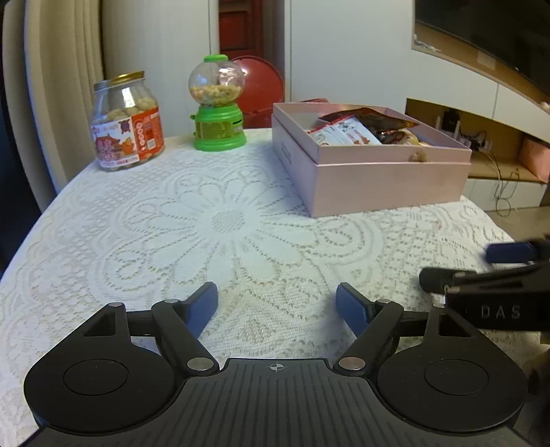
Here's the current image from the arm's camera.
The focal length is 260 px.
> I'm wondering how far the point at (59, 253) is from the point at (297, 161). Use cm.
25.2 cm
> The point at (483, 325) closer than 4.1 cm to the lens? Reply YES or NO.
NO
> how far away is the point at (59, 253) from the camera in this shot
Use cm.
18.0 cm
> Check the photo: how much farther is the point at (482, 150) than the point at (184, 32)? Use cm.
74.4 cm
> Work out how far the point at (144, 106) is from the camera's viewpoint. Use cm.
30.4 cm
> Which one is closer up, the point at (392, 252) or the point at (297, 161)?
the point at (392, 252)
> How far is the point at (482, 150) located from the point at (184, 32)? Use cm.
172.8 cm
